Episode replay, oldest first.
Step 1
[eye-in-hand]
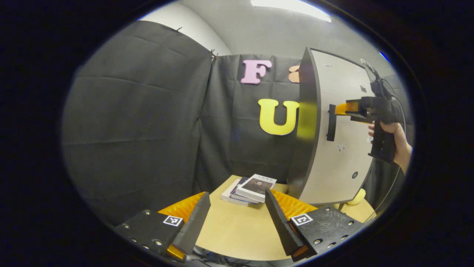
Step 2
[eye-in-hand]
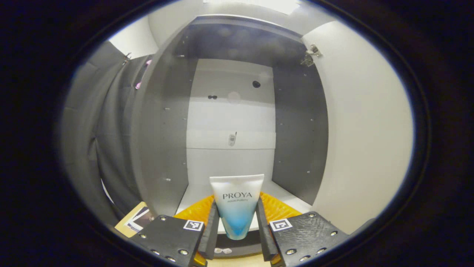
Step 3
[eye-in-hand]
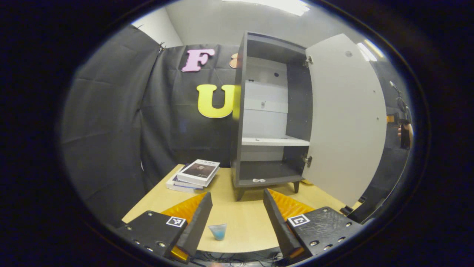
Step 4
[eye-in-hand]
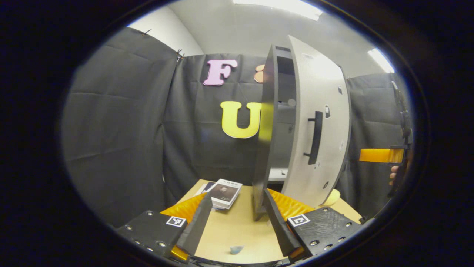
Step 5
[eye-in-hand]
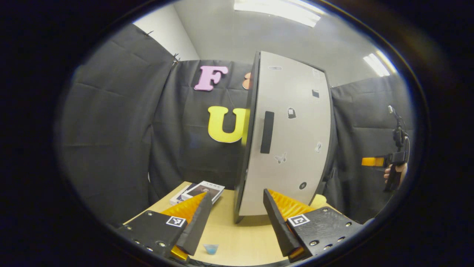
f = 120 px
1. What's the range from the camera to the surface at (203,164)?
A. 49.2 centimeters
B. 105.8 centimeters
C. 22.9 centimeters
B. 105.8 centimeters
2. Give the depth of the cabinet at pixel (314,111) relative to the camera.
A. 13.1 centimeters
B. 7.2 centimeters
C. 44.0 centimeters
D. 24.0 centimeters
C. 44.0 centimeters
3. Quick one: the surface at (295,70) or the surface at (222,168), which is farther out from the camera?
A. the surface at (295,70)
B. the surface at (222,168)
B. the surface at (222,168)
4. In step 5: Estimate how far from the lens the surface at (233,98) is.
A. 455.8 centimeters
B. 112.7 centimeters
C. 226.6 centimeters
B. 112.7 centimeters
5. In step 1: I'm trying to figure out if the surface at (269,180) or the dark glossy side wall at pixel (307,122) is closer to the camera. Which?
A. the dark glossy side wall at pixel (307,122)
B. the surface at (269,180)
A. the dark glossy side wall at pixel (307,122)
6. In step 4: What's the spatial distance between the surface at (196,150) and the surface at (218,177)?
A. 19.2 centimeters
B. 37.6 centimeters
B. 37.6 centimeters
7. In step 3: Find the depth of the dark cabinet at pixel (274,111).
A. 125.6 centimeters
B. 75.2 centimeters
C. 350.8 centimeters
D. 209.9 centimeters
B. 75.2 centimeters
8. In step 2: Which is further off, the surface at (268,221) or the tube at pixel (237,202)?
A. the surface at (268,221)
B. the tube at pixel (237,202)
B. the tube at pixel (237,202)
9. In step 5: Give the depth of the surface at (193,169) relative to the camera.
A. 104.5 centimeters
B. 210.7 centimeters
A. 104.5 centimeters
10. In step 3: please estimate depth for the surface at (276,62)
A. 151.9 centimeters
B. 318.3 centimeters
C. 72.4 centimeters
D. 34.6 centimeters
C. 72.4 centimeters
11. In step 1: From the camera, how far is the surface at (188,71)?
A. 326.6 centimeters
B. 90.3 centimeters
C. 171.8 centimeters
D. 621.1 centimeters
B. 90.3 centimeters
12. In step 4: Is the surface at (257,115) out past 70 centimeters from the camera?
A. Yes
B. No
A. Yes
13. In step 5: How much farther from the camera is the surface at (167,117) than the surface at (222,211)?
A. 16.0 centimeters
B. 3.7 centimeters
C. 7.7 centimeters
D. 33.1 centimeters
D. 33.1 centimeters
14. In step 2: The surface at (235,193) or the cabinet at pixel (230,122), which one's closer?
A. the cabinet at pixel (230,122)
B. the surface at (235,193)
B. the surface at (235,193)
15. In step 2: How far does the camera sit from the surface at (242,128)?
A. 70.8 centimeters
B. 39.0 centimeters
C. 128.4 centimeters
B. 39.0 centimeters
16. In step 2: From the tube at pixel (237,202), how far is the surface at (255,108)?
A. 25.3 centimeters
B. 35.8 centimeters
B. 35.8 centimeters
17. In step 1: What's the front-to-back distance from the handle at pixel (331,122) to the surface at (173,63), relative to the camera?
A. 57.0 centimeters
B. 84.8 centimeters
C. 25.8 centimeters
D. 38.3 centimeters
D. 38.3 centimeters
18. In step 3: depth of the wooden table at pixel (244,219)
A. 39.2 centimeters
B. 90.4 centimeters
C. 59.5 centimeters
A. 39.2 centimeters
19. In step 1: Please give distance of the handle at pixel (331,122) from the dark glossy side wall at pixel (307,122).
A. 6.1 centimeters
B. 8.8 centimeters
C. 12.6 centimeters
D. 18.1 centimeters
D. 18.1 centimeters
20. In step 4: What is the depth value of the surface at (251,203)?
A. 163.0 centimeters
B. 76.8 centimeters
B. 76.8 centimeters
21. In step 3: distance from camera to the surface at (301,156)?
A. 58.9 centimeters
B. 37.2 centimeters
A. 58.9 centimeters
